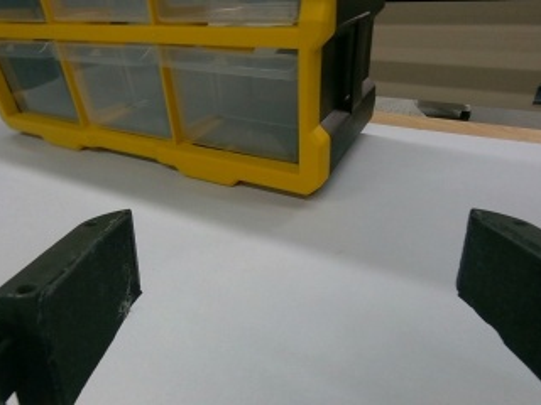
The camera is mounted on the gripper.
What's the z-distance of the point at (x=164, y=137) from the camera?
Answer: The distance from the camera to the point at (x=164, y=137) is 0.329 metres.
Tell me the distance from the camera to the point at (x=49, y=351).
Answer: The camera depth at the point at (x=49, y=351) is 0.062 metres.
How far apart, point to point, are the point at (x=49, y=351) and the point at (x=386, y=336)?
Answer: The point at (x=49, y=351) and the point at (x=386, y=336) are 0.150 metres apart.
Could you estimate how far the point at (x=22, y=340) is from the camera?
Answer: The camera is separated from the point at (x=22, y=340) by 0.061 metres.
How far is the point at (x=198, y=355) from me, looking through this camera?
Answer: The range from the camera to the point at (x=198, y=355) is 0.171 metres.
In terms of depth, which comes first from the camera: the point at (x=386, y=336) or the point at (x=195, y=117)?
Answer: Out of the point at (x=386, y=336) and the point at (x=195, y=117), closest to the camera is the point at (x=386, y=336).
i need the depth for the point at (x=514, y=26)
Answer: In camera coordinates, the point at (x=514, y=26) has a depth of 1.133 metres.
